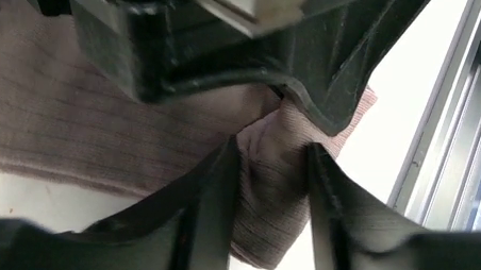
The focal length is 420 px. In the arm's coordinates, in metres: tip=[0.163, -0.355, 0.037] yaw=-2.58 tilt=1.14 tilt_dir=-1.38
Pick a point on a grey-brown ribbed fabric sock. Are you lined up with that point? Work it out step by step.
Grey-brown ribbed fabric sock: at (33, 113)
Going straight down, the gripper lands at: (272, 149)
Error right in the image ≈ -0.072 m
Error up in the image ≈ 0.010 m
Image right, in the arm's axes = (cos(yaw), sin(yaw)) = (cos(-2.58), sin(-2.58)) = (-0.846, -0.533)
Image up, in the arm's axes = (-sin(yaw), cos(yaw)) = (0.533, -0.846)
Move = error right × image right + error up × image up = -0.072 × (-0.846, -0.533) + 0.010 × (0.533, -0.846) = (0.066, 0.030) m
New position = tip + move = (0.163, -0.355) + (0.066, 0.030) = (0.229, -0.325) m
Length of the move = √(0.066² + 0.030²) = 0.072 m
Lined up (within 0.02 m)? 0.072 ≥ 0.02, so no
